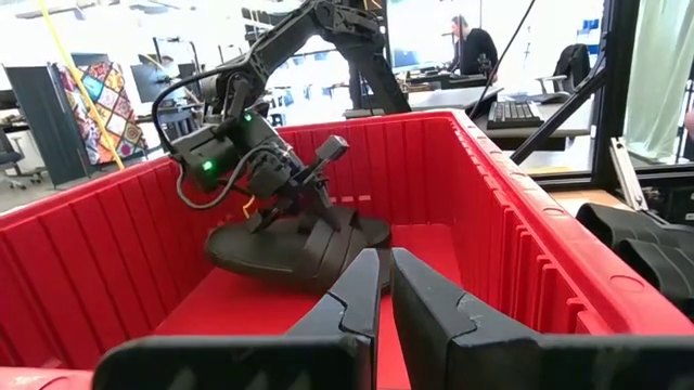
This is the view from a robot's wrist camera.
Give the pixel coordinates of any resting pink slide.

I can't tell, because I don't see any resting pink slide.

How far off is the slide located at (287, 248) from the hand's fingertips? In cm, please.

38.6 centimetres

